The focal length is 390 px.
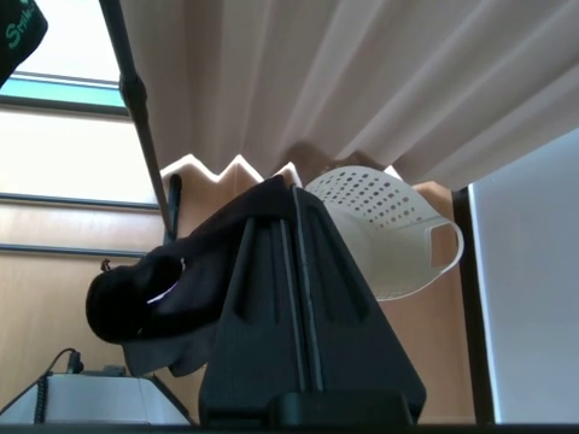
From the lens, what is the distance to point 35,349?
1086 mm

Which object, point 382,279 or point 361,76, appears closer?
point 361,76

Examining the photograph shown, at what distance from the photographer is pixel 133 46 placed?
728 mm

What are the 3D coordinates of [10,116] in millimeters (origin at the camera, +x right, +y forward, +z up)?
(-940, 1234, 340)

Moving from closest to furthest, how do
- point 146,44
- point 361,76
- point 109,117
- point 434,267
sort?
1. point 146,44
2. point 361,76
3. point 434,267
4. point 109,117

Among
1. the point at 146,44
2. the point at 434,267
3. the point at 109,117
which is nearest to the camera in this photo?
the point at 146,44

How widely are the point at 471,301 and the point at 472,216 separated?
1.006ft

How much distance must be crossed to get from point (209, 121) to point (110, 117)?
502mm

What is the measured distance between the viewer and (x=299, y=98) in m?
0.916

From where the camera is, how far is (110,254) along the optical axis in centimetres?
119.8

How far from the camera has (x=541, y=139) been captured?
1.153 meters

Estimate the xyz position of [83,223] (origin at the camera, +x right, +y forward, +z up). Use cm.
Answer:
(-66.6, 121.3, -2.2)

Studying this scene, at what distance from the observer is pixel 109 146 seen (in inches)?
50.93

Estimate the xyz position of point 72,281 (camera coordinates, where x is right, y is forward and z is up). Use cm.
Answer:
(-67.5, 116.2, -20.2)

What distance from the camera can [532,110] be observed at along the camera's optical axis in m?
1.017

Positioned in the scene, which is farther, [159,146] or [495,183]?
[495,183]

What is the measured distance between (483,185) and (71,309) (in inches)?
56.25

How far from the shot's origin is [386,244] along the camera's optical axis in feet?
4.384

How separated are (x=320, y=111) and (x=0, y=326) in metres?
1.118

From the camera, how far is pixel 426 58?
765 mm

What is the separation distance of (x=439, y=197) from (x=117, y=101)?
1232 millimetres

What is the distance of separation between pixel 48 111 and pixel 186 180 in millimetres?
520

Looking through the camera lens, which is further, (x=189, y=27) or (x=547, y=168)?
(x=547, y=168)
